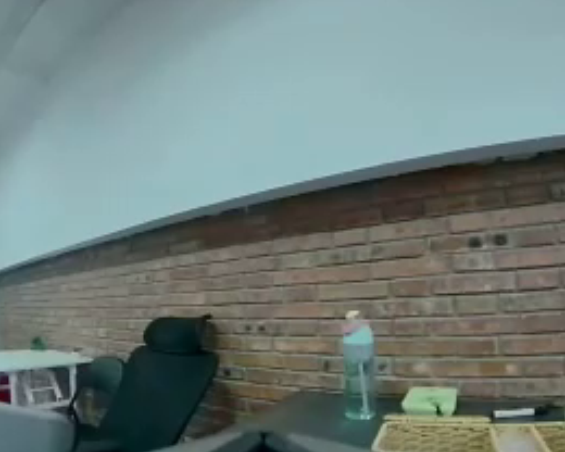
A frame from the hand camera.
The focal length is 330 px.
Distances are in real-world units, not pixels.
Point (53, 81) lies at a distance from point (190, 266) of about 2.4 meters.
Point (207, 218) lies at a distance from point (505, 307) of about 1.1 meters.
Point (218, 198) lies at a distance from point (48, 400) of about 1.5 meters.
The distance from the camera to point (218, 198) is 1.2 meters.
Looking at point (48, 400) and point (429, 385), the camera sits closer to point (429, 385).
